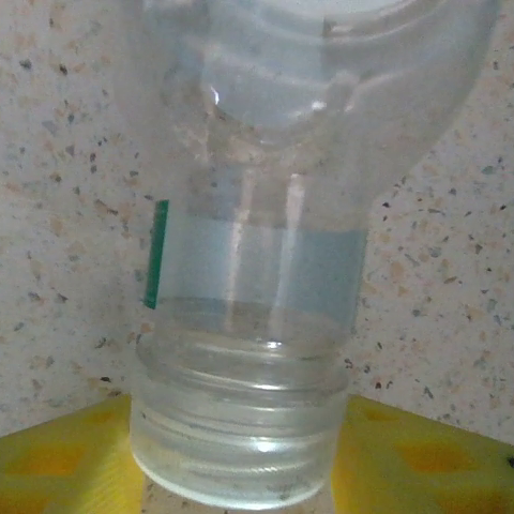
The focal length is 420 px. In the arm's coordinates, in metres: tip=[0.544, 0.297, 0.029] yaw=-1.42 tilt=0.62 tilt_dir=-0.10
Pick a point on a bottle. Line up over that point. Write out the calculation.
Bottle: pixel (282, 111)
Spot straight below the gripper: (235, 416)
Gap right in the image ≈ 0.013 m
Gap up in the image ≈ 0.074 m
Image right, in the arm's axes = (cos(yaw), sin(yaw)) = (cos(-1.42), sin(-1.42)) = (0.150, -0.989)
Image up, in the arm's axes = (-sin(yaw), cos(yaw)) = (0.989, 0.150)
Move = gap right × image right + gap up × image up = 0.013 × (0.150, -0.989) + 0.074 × (0.989, 0.150) = (0.075, -0.002) m
New position = tip + move = (0.544, 0.297) + (0.075, -0.002) = (0.619, 0.295) m
Length of the move = √(0.075² + (-0.002)²) = 0.075 m
Lined up already (within 0.02 m)? 0.075 ≥ 0.02, so no
